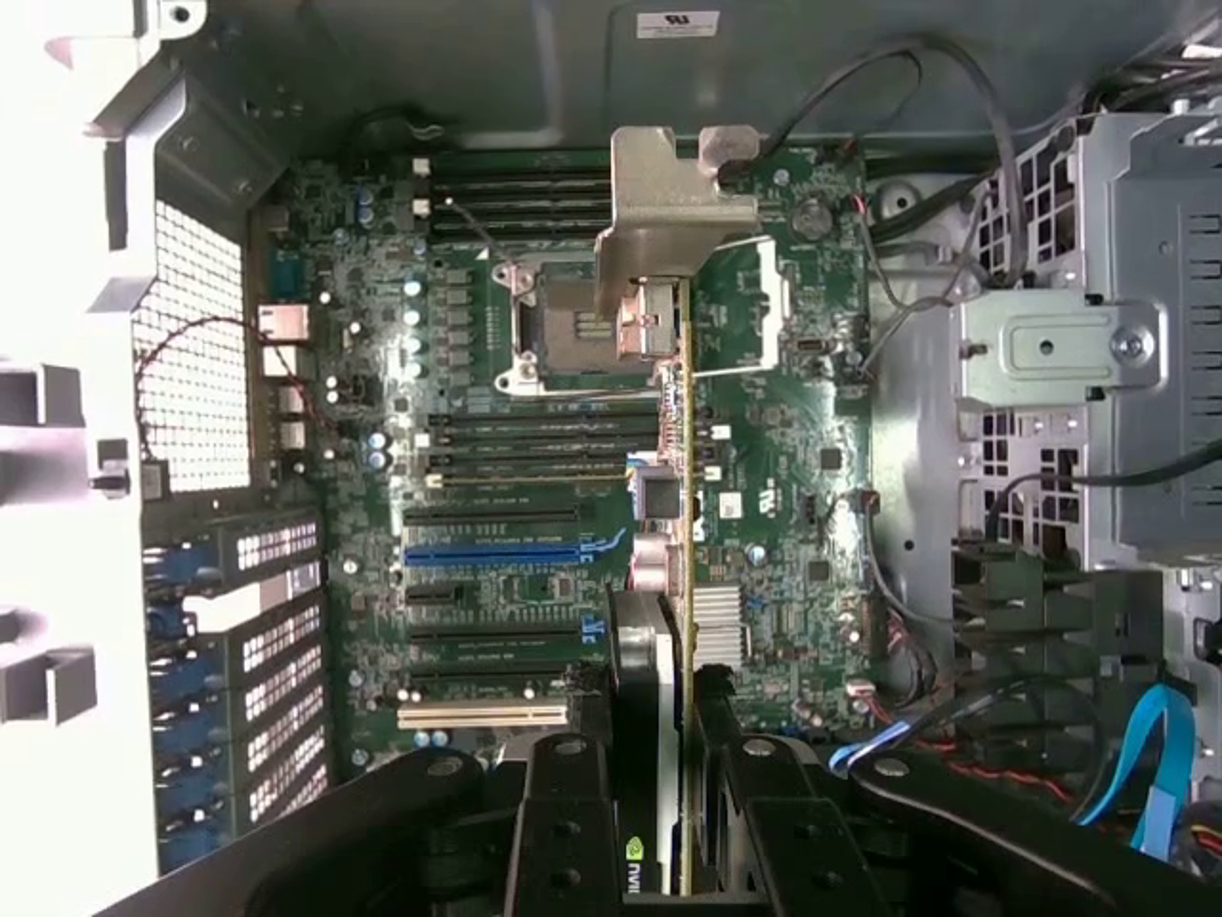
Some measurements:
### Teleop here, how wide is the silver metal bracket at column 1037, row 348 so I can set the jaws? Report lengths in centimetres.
4.7 centimetres.

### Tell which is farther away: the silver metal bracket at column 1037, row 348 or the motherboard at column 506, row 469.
The motherboard.

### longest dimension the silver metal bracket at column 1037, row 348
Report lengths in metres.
0.089 metres.

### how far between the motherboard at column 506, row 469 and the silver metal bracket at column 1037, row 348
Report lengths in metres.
0.249 metres.

